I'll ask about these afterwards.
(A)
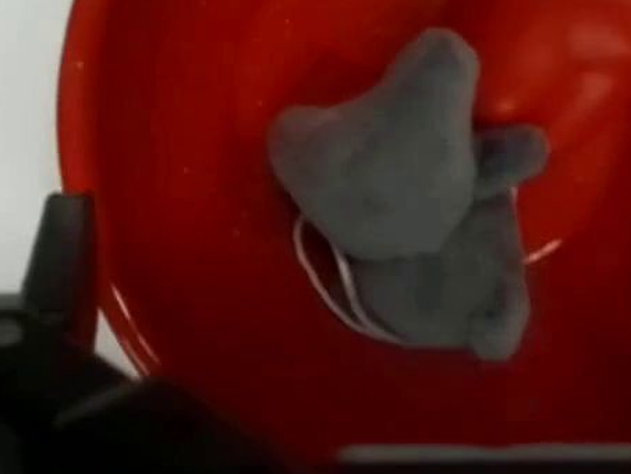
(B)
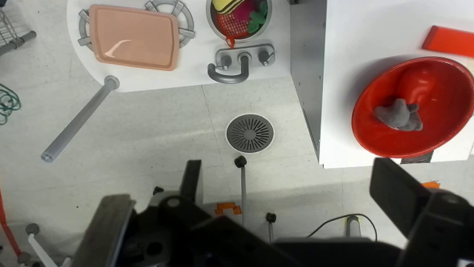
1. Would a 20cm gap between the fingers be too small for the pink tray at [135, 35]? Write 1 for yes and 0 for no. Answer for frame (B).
0
